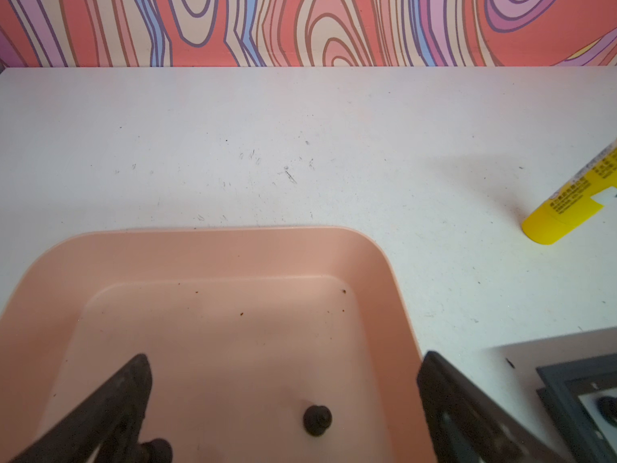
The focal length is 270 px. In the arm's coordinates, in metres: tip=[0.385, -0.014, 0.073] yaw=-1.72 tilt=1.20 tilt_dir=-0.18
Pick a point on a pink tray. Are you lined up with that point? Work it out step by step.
Pink tray: pixel (186, 252)
Spot straight below the gripper: (271, 407)
Offset right in the image ≈ -0.054 m
Offset up in the image ≈ 0.070 m
Image right, in the arm's axes = (cos(yaw), sin(yaw)) = (cos(-1.72), sin(-1.72)) = (-0.149, -0.989)
Image up, in the arm's axes = (-sin(yaw), cos(yaw)) = (0.989, -0.149)
Move = offset right × image right + offset up × image up = -0.054 × (-0.149, -0.989) + 0.070 × (0.989, -0.149) = (0.077, 0.043) m
Target = tip + move = (0.385, -0.014) + (0.077, 0.043) = (0.462, 0.029) m
Length of the move = √(0.077² + 0.043²) = 0.088 m
Lined up (within 0.02 m)? 0.088 ≥ 0.02, so no
